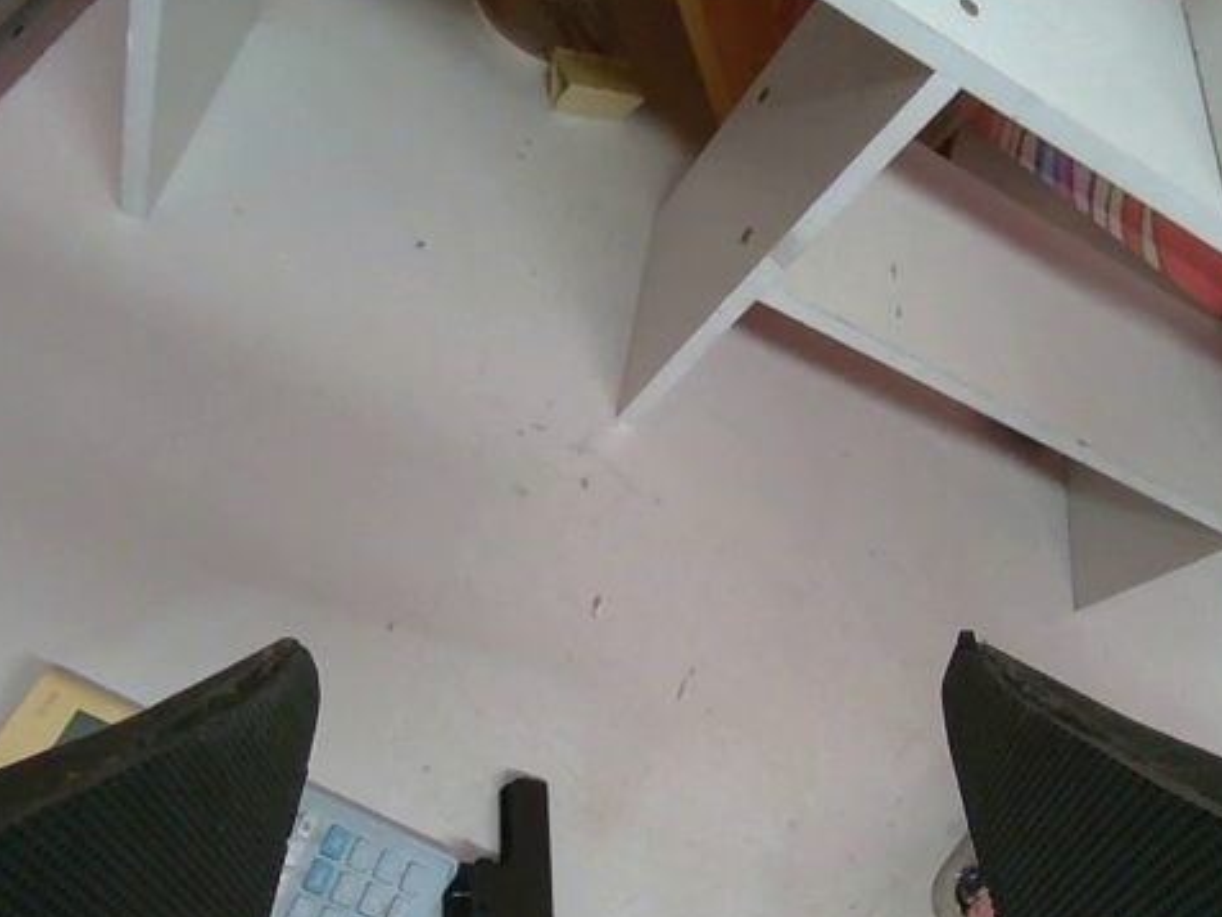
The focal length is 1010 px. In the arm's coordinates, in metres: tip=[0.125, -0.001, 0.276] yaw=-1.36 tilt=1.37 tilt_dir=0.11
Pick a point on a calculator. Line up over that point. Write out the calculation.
Calculator: at (363, 879)
Where the gripper would land: (295, 891)
Error right in the image ≈ 0.020 m
Error up in the image ≈ 0.003 m
Image right, in the arm's axes = (cos(yaw), sin(yaw)) = (cos(-1.36), sin(-1.36)) = (0.209, -0.978)
Image up, in the arm's axes = (-sin(yaw), cos(yaw)) = (0.978, 0.209)
Move = error right * image right + error up * image up = 0.020 * (0.209, -0.978) + 0.003 * (0.978, 0.209) = (0.007, -0.019) m
New position = tip + move = (0.125, -0.001) + (0.007, -0.019) = (0.132, -0.020) m
Length of the move = sqrt(0.007^2 + (-0.019)^2) = 0.02025 m
Lined up to begin with (within 0.02 m)? 0.02025 >= 0.02, so no
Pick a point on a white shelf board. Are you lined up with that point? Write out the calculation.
White shelf board: at (943, 281)
Where the gripper would land: (295, 891)
Error right in the image ≈ 0.237 m
Error up in the image ≈ 0.276 m
Image right, in the arm's axes = (cos(yaw), sin(yaw)) = (cos(-1.36), sin(-1.36)) = (0.209, -0.978)
Image up, in the arm's axes = (-sin(yaw), cos(yaw)) = (0.978, 0.209)
Move = error right * image right + error up * image up = 0.237 * (0.209, -0.978) + 0.276 * (0.978, 0.209) = (0.319, -0.174) m
New position = tip + move = (0.125, -0.001) + (0.319, -0.174) = (0.444, -0.175) m
Length of the move = sqrt(0.319^2 + (-0.174)^2) = 0.363 m
Lined up (within 0.02 m)? 0.363 >= 0.02, so no
